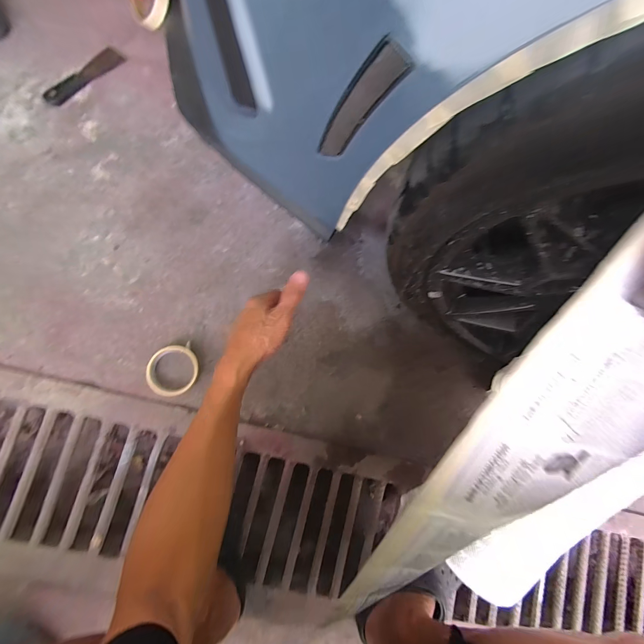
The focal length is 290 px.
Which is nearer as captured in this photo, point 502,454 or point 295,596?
point 502,454

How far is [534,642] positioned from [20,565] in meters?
0.796

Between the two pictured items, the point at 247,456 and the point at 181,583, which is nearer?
the point at 181,583

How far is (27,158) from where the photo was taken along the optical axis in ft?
2.025

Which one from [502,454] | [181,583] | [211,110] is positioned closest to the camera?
[502,454]

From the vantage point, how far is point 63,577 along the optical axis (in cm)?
53.1

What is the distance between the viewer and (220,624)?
44.7 centimetres

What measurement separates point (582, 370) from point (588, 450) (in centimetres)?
8.2

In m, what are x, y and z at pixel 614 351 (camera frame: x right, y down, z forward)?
(0.187, 0.019, 0.186)

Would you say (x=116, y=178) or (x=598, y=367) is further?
(x=116, y=178)

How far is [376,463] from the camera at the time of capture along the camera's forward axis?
1.960 ft

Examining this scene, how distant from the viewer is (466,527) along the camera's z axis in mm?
249

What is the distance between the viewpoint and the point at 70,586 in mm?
533

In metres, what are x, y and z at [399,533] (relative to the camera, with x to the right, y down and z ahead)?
(0.068, 0.185, 0.255)

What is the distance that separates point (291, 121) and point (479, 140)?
187mm

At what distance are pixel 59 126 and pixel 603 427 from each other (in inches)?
40.39

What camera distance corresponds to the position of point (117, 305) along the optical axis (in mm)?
580

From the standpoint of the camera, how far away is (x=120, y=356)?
56.6 centimetres

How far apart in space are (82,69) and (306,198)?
70.6cm

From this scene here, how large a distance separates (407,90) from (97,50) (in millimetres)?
884

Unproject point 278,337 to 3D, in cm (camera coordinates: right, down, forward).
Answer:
(-5.4, 1.9, 36.0)

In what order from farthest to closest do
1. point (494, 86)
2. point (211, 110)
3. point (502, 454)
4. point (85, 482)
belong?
point (85, 482), point (211, 110), point (502, 454), point (494, 86)

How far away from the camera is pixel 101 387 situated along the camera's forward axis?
21.80 inches
